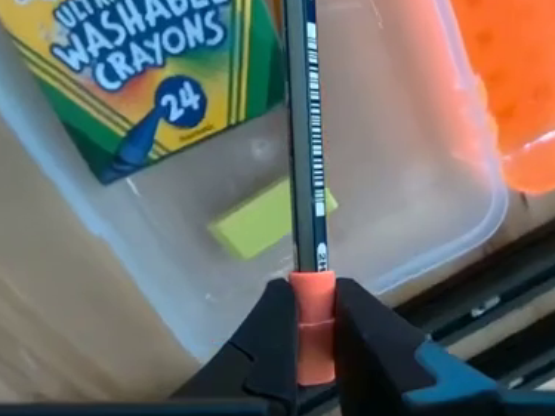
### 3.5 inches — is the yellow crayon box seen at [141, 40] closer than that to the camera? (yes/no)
no

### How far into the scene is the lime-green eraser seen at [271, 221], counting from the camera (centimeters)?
20.3 centimeters

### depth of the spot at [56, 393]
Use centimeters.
22.2 centimeters

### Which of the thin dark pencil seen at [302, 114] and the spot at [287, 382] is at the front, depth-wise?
the spot at [287, 382]

